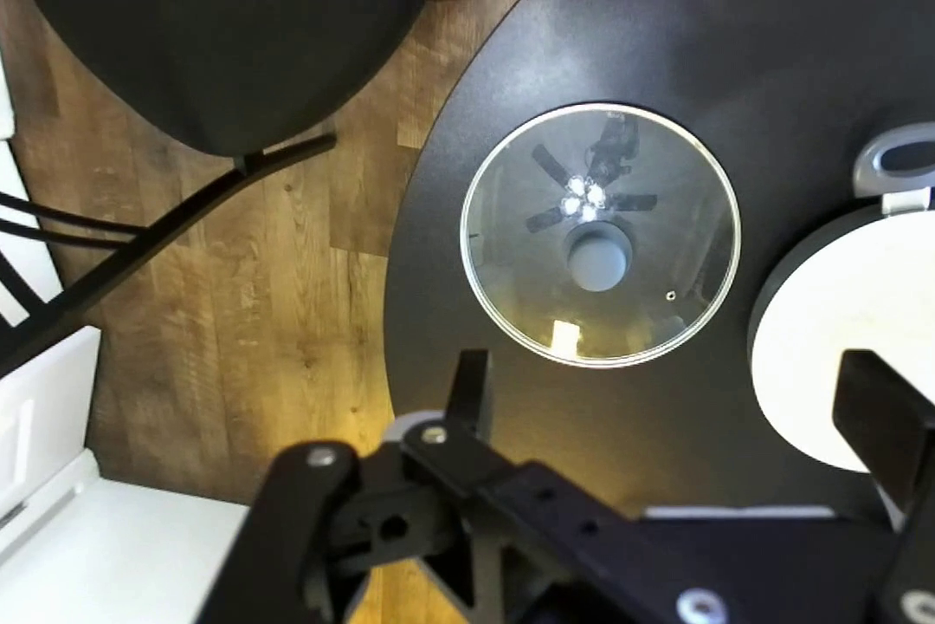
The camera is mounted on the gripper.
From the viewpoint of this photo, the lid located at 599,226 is 57.6 centimetres away.
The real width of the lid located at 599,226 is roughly 26.6 centimetres.
